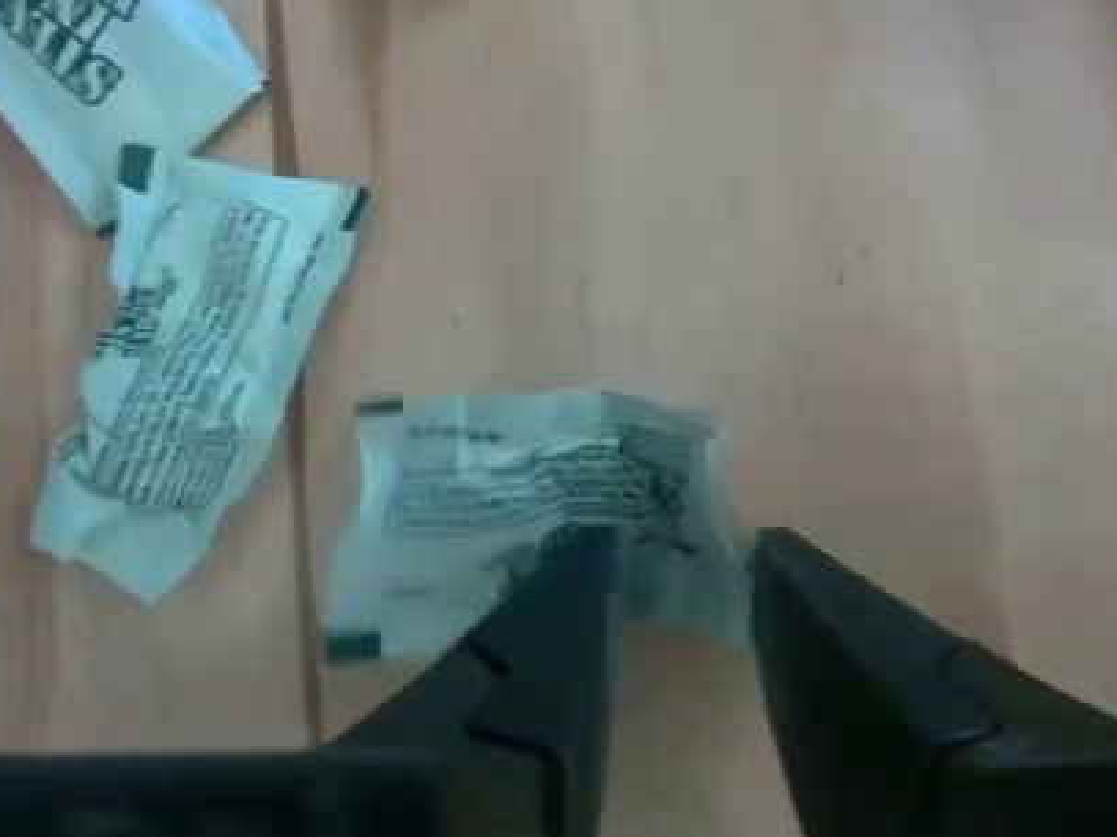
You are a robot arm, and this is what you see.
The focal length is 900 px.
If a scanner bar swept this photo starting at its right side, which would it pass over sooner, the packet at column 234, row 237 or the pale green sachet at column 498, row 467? The pale green sachet.
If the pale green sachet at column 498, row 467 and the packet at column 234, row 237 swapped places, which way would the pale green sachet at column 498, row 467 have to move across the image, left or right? Left.
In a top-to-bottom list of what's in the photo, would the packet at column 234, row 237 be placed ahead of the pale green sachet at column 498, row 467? Yes.
